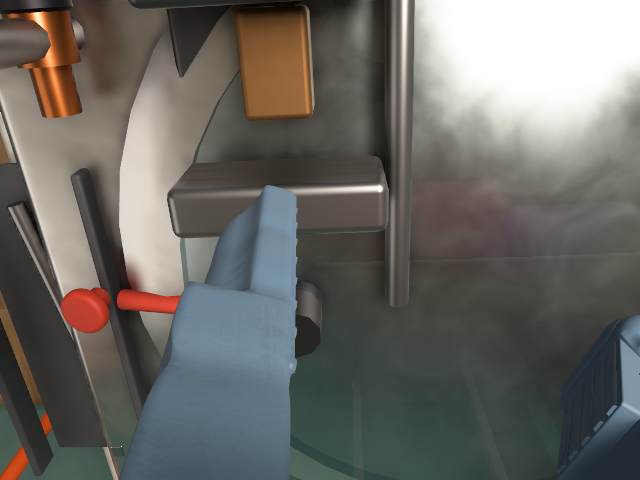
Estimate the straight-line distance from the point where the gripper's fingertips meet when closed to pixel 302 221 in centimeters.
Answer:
12.7

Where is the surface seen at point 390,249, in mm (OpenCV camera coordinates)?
(46, 6, 333)

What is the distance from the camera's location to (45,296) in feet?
1.461

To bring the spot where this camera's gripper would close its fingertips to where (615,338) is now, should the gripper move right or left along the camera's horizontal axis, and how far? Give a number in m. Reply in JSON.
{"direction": "right", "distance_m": 0.089}

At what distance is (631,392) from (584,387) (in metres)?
0.024

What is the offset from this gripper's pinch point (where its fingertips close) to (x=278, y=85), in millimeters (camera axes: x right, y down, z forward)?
(-13, -87, 137)

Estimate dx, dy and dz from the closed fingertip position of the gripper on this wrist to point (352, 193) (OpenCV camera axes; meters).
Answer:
(0.028, -0.025, 0.119)

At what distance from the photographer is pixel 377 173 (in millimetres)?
281

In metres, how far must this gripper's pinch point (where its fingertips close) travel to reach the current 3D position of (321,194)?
0.123

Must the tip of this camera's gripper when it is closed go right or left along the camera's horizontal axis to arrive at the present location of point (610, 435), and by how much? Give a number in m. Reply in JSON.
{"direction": "right", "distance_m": 0.075}

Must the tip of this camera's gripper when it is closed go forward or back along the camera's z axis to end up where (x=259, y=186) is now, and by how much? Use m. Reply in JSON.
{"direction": "forward", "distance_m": 0.123}

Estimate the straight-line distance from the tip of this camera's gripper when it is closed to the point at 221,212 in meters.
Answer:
0.134

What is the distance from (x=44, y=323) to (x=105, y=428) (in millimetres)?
116

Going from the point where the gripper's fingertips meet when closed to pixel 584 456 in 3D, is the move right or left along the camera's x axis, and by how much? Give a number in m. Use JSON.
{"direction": "right", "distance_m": 0.071}

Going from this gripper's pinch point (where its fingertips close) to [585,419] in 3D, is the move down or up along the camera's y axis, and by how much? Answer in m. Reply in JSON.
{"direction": "down", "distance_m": 0.043}

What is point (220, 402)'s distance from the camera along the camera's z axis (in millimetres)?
71

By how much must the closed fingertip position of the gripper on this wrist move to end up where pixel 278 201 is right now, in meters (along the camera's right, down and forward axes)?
(0.000, -0.010, -0.017)

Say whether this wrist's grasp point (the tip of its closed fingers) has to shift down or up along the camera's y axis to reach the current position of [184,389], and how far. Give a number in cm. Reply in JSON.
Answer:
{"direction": "down", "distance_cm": 2.0}

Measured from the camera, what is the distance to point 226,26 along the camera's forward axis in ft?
0.988

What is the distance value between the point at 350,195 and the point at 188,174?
0.097m
